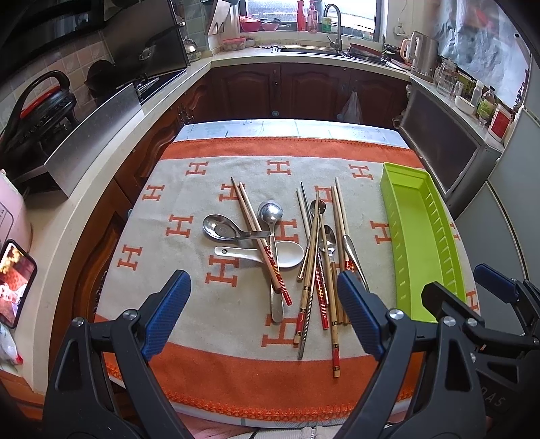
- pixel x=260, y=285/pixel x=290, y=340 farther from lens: pixel x=260, y=285
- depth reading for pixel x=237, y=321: 0.239 meters
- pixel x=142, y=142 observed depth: 0.455 meters
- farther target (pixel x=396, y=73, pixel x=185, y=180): pixel x=396, y=73
